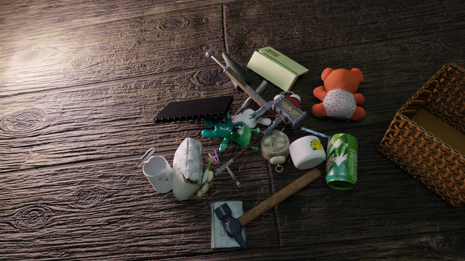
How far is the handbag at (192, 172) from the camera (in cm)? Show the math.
Endpoints: (188, 137), (188, 199)
Real size ≈ 18.6 cm
Size in the image = 199 - 137 = 62 px
Focal length ≈ 330 px
Distance from the camera = focal length · real size / size in the image = 330 · 18.6 / 62 = 99.0 cm
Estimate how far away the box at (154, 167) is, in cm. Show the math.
Endpoints: (143, 154), (172, 190)
Real size ≈ 13.3 cm
Size in the image = √((172 - 143)² + (190 - 154)²) = 46 px
Distance from the camera = focal length · real size / size in the image = 330 · 13.3 / 46 = 95.4 cm
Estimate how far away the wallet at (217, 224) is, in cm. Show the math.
Endpoints: (228, 201), (228, 250)
Real size ≈ 13.7 cm
Size in the image = 250 - 201 = 49 px
Distance from the camera = focal length · real size / size in the image = 330 · 13.7 / 49 = 92.3 cm
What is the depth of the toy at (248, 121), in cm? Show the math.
Endpoints: (232, 115), (268, 126)
Real size ≈ 12.2 cm
Size in the image = √((268 - 232)² + (126 - 115)²) = 38 px
Distance from the camera = focal length · real size / size in the image = 330 · 12.2 / 38 = 105.9 cm
